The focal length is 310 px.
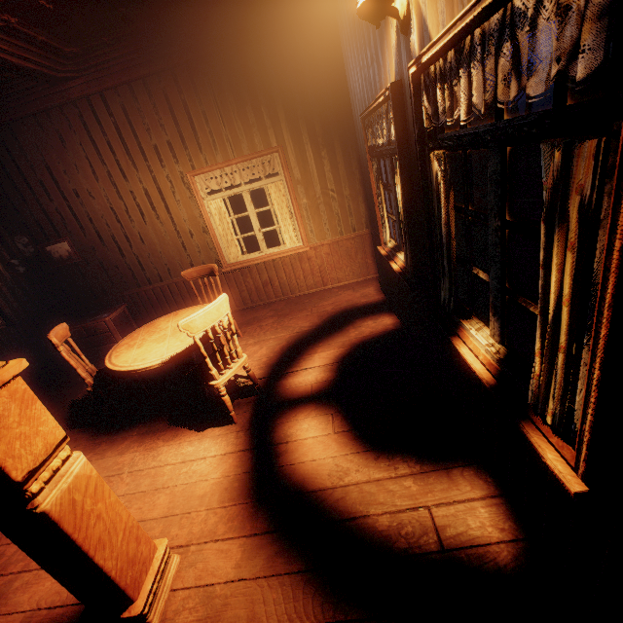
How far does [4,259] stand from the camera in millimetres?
5547

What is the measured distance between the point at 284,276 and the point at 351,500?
13.4ft

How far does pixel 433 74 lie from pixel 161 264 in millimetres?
5216

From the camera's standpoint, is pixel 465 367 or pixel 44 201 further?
pixel 44 201

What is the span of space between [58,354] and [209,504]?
5.82 metres

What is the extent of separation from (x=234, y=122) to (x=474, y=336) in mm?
4606

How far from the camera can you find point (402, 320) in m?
4.07

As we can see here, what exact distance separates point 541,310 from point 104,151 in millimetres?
6002

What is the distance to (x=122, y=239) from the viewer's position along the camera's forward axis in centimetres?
541

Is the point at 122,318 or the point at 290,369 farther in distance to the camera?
the point at 122,318

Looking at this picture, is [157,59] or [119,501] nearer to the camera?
[119,501]

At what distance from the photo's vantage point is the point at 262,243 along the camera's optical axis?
5.45 metres

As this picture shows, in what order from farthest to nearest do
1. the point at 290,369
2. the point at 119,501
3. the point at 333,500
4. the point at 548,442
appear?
the point at 290,369 → the point at 333,500 → the point at 119,501 → the point at 548,442

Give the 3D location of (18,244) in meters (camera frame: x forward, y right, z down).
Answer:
(5.41, -5.08, -1.16)

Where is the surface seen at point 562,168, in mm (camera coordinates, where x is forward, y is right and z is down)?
(931, 749, -426)

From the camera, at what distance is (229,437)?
9.77 ft

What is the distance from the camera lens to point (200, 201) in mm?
5059

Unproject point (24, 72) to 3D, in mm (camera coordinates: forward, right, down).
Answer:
(3822, -3518, -2932)

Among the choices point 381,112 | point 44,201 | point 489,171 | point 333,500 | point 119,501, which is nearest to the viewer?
point 489,171

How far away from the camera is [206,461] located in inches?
109

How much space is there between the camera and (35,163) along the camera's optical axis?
4.89m

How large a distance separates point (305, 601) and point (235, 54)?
231 inches

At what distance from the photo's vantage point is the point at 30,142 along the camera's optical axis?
477 cm
